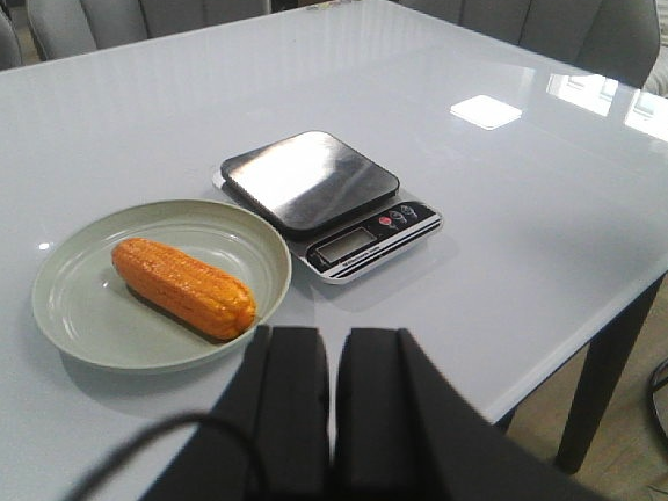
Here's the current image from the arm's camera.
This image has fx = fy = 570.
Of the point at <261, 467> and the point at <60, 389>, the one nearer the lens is the point at <261, 467>.
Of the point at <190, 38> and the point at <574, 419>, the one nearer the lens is the point at <190, 38>.
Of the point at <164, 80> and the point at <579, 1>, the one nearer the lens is the point at <164, 80>.
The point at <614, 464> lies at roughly 49 in from the camera.
